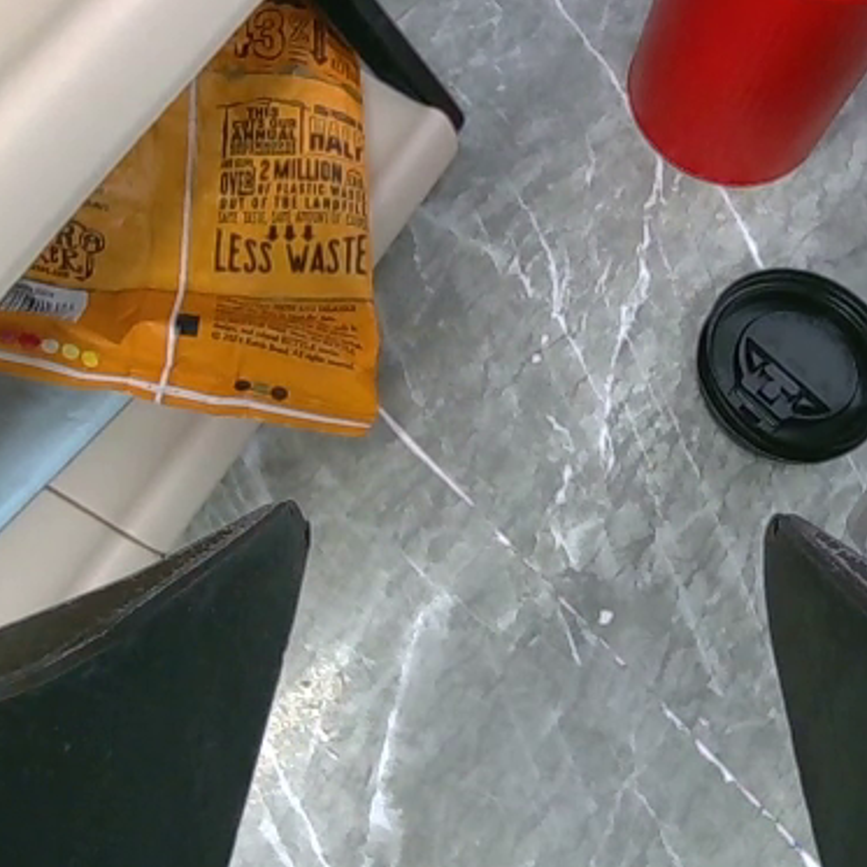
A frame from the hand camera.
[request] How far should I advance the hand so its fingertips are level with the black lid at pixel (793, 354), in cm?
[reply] 21.5cm
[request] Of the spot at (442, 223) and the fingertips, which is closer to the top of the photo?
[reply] the spot at (442, 223)
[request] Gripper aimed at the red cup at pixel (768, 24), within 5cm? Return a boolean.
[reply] false
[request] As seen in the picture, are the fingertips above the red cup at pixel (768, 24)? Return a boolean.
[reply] false
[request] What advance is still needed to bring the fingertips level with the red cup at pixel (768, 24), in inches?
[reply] 10.6in
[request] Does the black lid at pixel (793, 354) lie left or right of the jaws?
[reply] right
